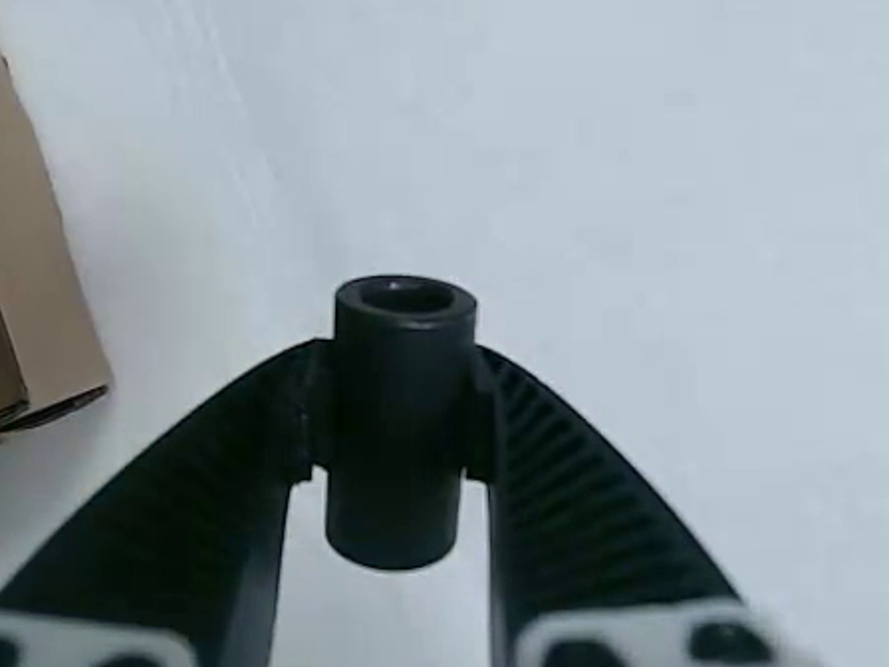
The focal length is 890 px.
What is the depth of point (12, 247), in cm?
22.2
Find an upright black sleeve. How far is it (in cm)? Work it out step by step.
Position in the image: (401, 411)
Opposite edges: (405, 568), (417, 276)
Apparent size = sqrt((417 - 405)^2 + (568 - 276)^2) = 292 px
Actual size: about 4.4 cm
Depth = focal length * actual size / apparent size = 890 * 4.4 / 292 = 13.4 cm
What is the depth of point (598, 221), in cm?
25.2
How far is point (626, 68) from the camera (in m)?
0.252
